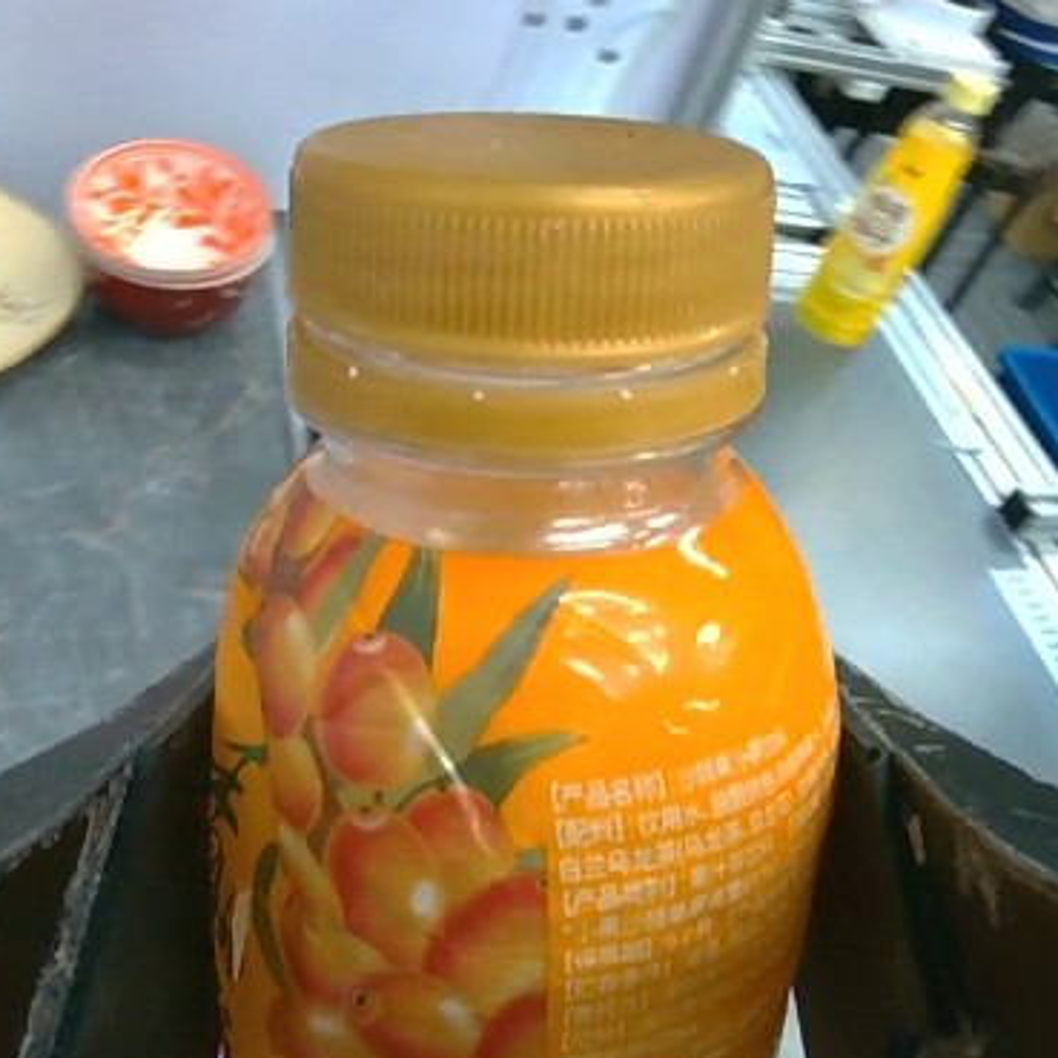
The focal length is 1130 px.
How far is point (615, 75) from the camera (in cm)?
45.4
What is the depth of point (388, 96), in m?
0.759
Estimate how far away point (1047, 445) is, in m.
1.670
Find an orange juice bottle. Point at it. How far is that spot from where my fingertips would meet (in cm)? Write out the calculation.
Where the fingertips would meet: at (517, 649), depth ~ 14.9 cm
Orange juice bottle: at (529, 698), depth ~ 8.1 cm
Forward = object depth - fingertip depth = 8.1 - 14.9 = -6.8 cm
Right of the fingertips ~ 0.2 cm
Down from the fingertips ~ -0.5 cm
Straight-line distance = sqrt(forward**2 + right**2 + down**2) = sqrt((-6.8)**2 + 0.2**2 + (-0.5)**2) = 6.8 cm
